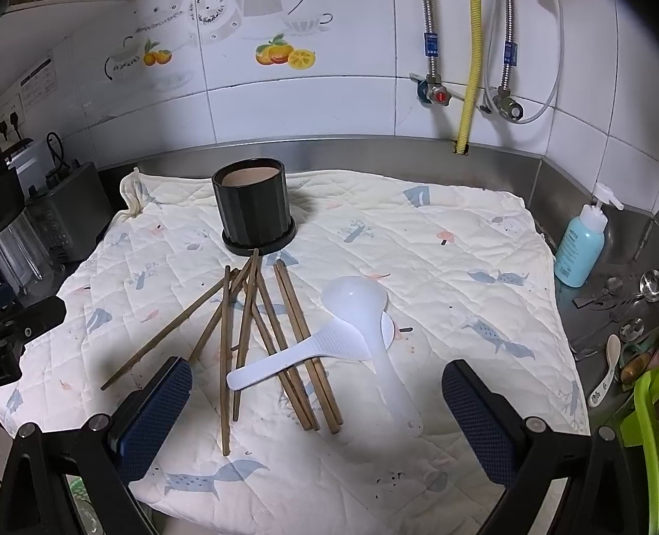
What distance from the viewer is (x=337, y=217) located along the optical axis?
0.481 meters

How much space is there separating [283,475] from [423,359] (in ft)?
0.561

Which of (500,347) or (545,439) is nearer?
(545,439)

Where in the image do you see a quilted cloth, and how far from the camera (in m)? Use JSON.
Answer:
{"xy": [458, 266], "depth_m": 0.381}

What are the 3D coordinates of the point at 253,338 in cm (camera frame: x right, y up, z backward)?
(-8.2, -7.7, -30.8)

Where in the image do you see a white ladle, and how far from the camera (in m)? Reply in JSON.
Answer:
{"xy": [362, 309], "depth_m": 0.329}

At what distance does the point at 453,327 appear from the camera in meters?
0.305

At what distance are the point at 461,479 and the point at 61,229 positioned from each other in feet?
2.229

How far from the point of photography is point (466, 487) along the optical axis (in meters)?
0.172

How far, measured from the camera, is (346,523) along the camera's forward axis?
162mm

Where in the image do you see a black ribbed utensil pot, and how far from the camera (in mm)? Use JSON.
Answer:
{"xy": [252, 210], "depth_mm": 373}

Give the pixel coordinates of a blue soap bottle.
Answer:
[580, 246]

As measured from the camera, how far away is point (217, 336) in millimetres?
307

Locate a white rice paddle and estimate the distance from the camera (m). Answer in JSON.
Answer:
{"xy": [309, 353], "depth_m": 0.275}

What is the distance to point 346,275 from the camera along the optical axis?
1.244 feet

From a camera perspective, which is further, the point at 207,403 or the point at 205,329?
the point at 205,329

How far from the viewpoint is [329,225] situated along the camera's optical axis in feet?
1.530

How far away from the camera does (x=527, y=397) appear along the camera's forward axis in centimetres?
23.2

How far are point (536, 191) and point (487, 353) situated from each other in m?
0.406

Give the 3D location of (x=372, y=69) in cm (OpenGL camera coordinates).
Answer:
(7.5, 32.6, -40.7)

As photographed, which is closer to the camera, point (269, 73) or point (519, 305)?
point (519, 305)

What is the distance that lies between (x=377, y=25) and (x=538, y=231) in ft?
1.495
